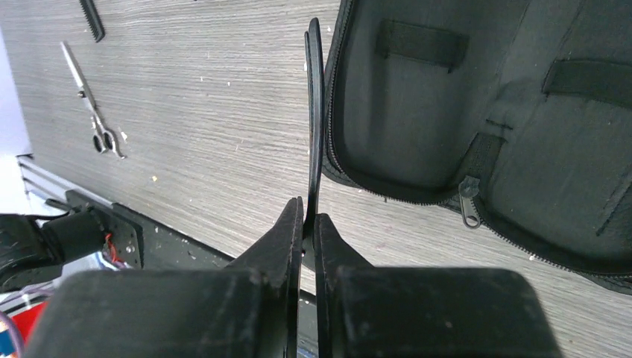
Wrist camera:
<question>How much deeper does the point at (231, 118) sit in the image than the point at (504, 48)?
1. 2.5 inches
2. 5.0 inches</question>
<answer>2. 5.0 inches</answer>
<question>Estimate the true distance between the point at (504, 48) and the point at (337, 107).
1. 3.5 inches
2. 17.0 inches
3. 5.9 inches
4. 10.0 inches</question>
<answer>1. 3.5 inches</answer>
<question>Using depth, how far is the point at (127, 156) from the point at (554, 95)?
1. 16.7 inches
2. 33.0 inches
3. 11.9 inches
4. 23.5 inches</question>
<answer>1. 16.7 inches</answer>
<question>Need to know if the point at (554, 95) is further from the camera than the point at (132, 196).
1. No
2. Yes</question>
<answer>1. No</answer>
<question>Depth of the point at (337, 107) from the viewer?
1. 7.2 inches
2. 1.5 inches
3. 3.3 inches</question>
<answer>1. 7.2 inches</answer>
<question>Tell me how far into the scene the point at (127, 156) sits, measured from the camera.
1. 69.1 inches
2. 15.5 inches
3. 145.6 inches
4. 32.8 inches</question>
<answer>2. 15.5 inches</answer>
